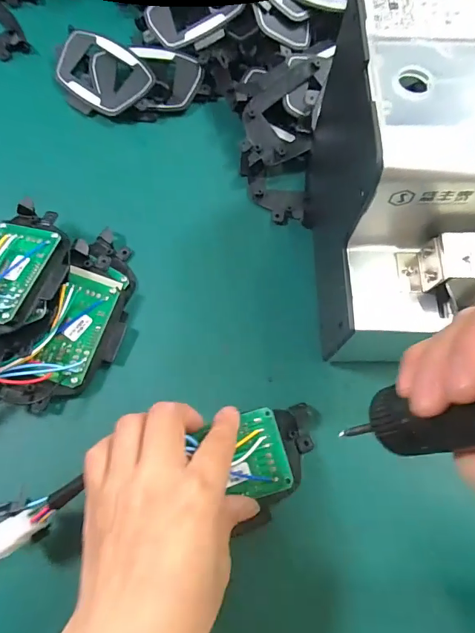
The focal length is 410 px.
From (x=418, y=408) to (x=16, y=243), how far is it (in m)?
0.273

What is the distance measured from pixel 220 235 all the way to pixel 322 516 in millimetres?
227

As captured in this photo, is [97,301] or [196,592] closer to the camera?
[196,592]

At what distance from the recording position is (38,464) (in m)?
0.278

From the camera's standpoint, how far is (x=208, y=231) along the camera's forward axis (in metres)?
0.351

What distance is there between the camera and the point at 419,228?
0.787 feet

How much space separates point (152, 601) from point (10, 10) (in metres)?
0.532

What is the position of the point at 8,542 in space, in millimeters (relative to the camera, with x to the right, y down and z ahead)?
(-128, 127, 231)

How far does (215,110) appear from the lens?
1.241ft

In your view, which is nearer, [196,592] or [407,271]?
[196,592]

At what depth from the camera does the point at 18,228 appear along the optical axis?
0.969 ft

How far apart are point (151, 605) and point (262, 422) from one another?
116 mm

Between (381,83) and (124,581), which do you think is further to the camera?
(381,83)

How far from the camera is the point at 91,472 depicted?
21.3 cm

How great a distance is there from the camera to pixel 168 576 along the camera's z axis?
0.560ft

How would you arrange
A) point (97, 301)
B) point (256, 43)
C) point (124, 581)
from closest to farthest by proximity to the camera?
point (124, 581) < point (97, 301) < point (256, 43)

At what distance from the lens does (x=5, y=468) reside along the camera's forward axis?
281 millimetres

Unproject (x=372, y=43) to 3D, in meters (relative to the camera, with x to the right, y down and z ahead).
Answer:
(0.068, -0.138, 0.209)

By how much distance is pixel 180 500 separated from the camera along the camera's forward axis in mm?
185

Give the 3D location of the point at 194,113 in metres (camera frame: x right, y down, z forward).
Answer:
(-0.039, -0.187, 0.378)

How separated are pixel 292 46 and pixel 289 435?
13.15 inches

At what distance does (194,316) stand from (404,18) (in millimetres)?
225

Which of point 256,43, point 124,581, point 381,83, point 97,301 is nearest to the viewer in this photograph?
point 124,581
